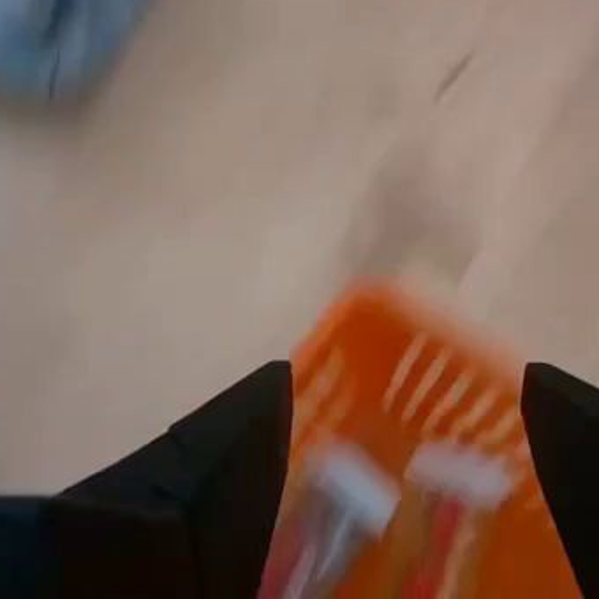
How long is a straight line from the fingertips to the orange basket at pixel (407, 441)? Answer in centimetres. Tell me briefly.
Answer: 8.2 cm in a straight line.
